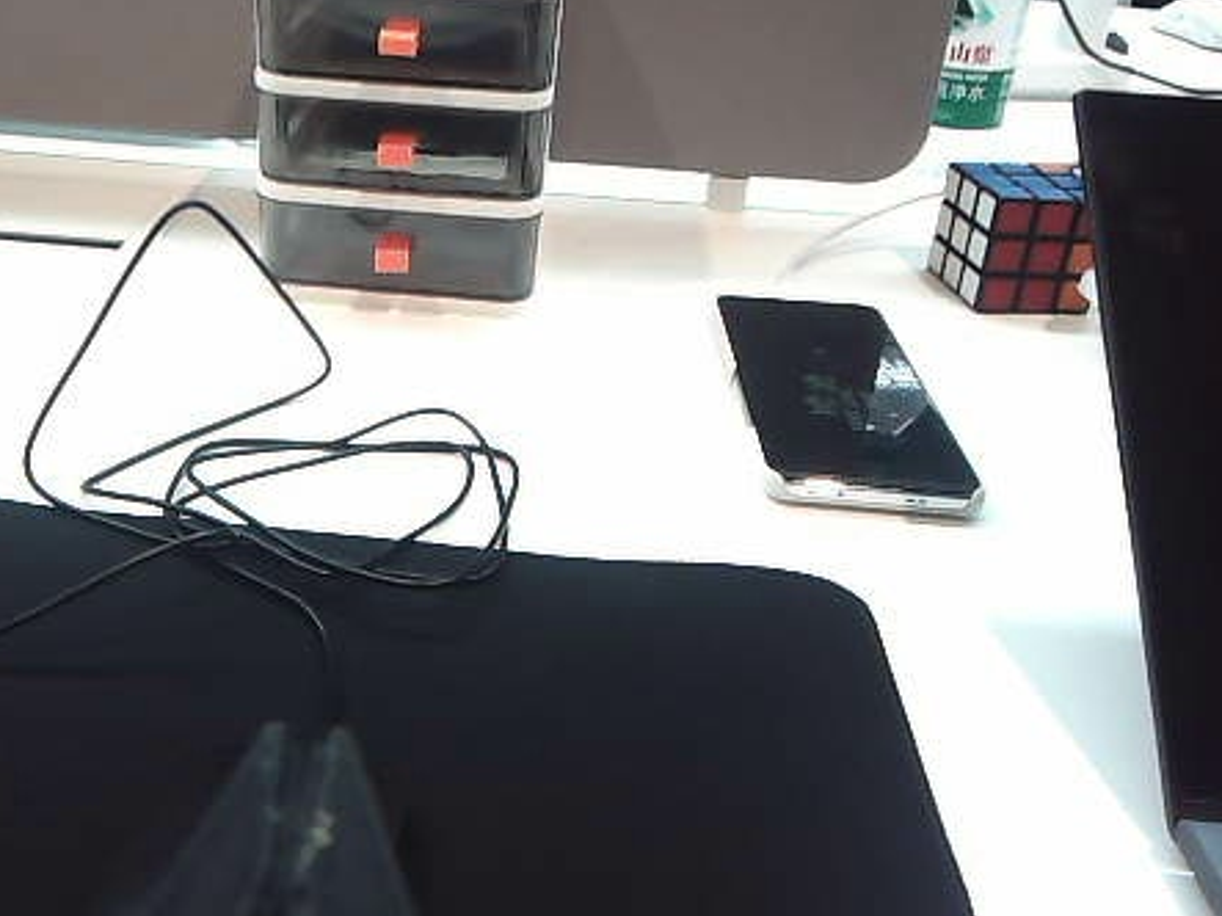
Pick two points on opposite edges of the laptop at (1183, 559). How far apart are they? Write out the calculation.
Actual size ≈ 19.3 cm
Edge pixels: (1183, 100), (1183, 853)
Apparent size = 853 - 100 = 753 px
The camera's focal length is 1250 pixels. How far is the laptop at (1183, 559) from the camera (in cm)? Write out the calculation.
Depth = focal length × actual size / apparent size = 1250 × 19.3 / 753 = 32.0 cm
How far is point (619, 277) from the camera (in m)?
0.62
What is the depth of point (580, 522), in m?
0.43
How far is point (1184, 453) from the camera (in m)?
0.32
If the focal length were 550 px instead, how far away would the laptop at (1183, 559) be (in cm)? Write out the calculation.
Depth = focal length × actual size / apparent size = 550 × 19.3 / 753 = 14.1 cm
